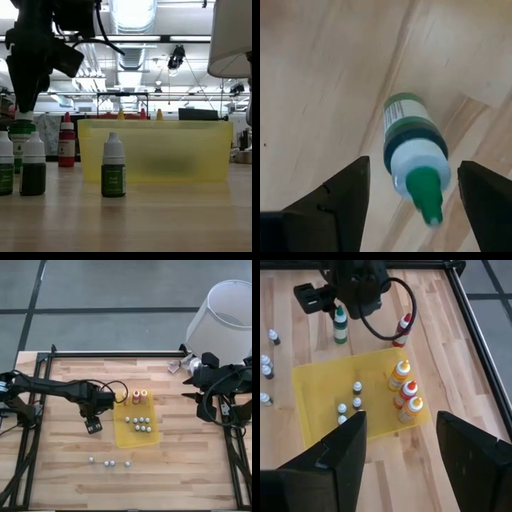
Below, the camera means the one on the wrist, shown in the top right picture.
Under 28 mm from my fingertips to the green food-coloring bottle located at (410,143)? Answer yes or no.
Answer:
Yes
